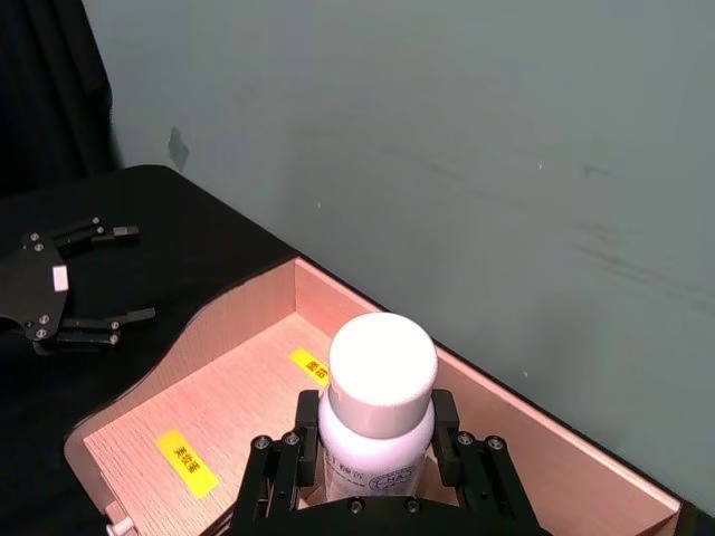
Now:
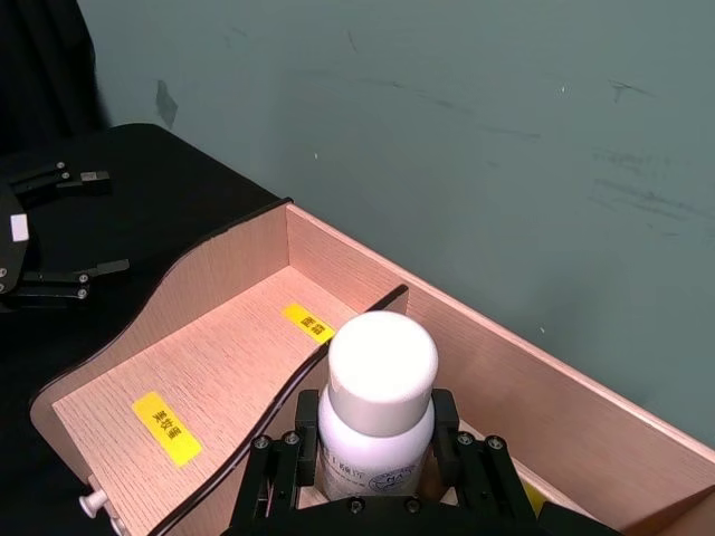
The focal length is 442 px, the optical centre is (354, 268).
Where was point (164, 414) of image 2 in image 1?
[184, 450]
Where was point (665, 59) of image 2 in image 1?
[623, 149]
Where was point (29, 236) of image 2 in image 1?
[68, 286]
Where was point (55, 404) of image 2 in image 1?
[86, 439]
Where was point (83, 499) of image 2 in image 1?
[109, 527]
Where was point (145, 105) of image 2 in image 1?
[158, 148]
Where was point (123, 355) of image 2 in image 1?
[147, 395]
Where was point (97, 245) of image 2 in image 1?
[112, 283]
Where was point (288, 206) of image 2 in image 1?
[297, 260]
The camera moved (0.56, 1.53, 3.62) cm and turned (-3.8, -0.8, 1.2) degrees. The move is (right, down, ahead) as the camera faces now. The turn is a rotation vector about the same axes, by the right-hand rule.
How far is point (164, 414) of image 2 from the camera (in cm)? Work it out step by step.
Same point in image 1: (184, 450)
Lens distortion: small
Corrected for the turn = (184, 450) rotated by (3.8, 0.8, -1.2) degrees = (199, 419)
Shift in x = 199 - 164 = 35 px
Pixels from centre = 199 - 354 = -155 px
Depth = (focal length * move right - pixels from centre * move ahead) / shift = (442 * 0.56 - (-155) * 3.62) / 35 = (247.52 - (-561.1)) / 35 = 808.62 / 35 = 23.1 cm
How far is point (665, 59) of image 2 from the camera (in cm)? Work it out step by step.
Same point in image 1: (623, 149)
Lens distortion: small
Corrected for the turn = (623, 149) rotated by (3.8, 0.8, -1.2) degrees = (634, 110)
Shift in y = 110 - 59 = 51 px
Pixels from centre = 110 - 268 = -158 px
Depth = (focal length * move down - pixels from centre * move ahead) / shift = (442 * 1.53 - (-158) * 3.62) / 51 = (676.26 - (-571.96)) / 51 = 1248.22 / 51 = 24.5 cm
